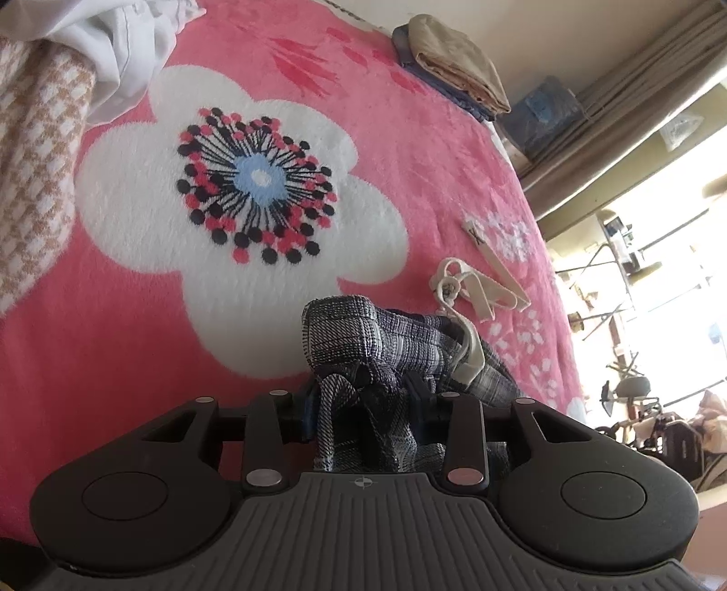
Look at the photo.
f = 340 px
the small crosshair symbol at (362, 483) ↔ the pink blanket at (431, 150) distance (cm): 40.4
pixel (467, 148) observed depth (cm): 46.4
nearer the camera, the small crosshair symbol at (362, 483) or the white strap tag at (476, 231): small crosshair symbol
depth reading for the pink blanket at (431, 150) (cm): 38.9
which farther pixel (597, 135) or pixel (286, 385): pixel (597, 135)
